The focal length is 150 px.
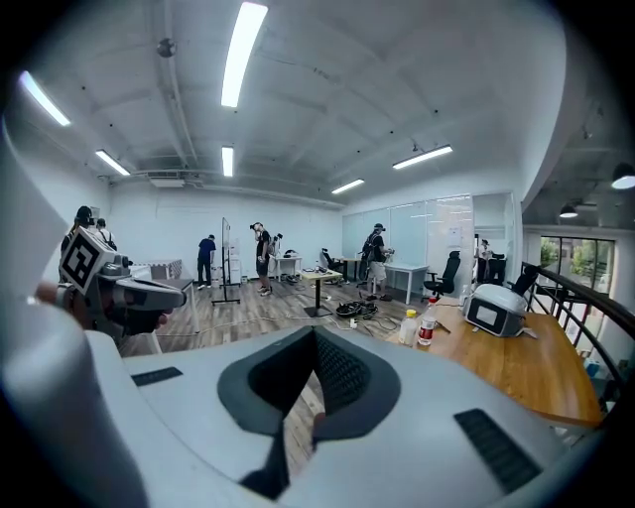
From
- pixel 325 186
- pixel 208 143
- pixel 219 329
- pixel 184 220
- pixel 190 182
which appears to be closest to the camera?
pixel 219 329

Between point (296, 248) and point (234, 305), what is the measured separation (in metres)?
2.98

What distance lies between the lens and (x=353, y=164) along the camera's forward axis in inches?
155.57

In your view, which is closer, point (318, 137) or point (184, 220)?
point (318, 137)

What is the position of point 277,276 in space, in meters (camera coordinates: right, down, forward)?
(-1.336, 0.813, 5.000)

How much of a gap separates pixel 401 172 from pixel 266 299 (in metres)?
4.94

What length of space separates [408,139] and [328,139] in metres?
1.85

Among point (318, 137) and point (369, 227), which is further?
point (369, 227)

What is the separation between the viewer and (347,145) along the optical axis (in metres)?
3.38

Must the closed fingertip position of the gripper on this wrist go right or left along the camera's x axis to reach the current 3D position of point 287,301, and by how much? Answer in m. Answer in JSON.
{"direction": "left", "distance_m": 0.626}

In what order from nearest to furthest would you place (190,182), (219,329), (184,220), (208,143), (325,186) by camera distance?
(219,329) → (208,143) → (190,182) → (184,220) → (325,186)

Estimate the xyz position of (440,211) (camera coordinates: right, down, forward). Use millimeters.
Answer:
(2961, -976, 2953)

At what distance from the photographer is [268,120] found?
7.968 feet

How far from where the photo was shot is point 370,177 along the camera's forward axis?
4.69 metres

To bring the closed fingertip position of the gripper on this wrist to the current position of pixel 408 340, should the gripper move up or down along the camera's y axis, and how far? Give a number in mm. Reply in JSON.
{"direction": "down", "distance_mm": 344}

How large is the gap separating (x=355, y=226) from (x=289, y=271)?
9.584 feet

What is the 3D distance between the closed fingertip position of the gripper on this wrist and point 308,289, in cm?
400.8

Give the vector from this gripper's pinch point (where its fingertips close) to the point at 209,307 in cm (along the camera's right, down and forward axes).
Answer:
(-209.5, 102.5, 240.5)

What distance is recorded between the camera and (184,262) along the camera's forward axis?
11.943 ft

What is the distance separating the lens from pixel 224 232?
2.80m

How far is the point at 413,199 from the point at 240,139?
4.63 m

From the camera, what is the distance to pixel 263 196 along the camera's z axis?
4.75 m

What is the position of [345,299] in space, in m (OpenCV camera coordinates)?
(0.658, 1.052, 3.272)

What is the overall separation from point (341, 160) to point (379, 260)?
10.532 feet

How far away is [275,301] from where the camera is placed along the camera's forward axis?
10.171ft

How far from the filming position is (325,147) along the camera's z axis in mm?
3504

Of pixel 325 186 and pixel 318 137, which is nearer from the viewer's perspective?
pixel 318 137
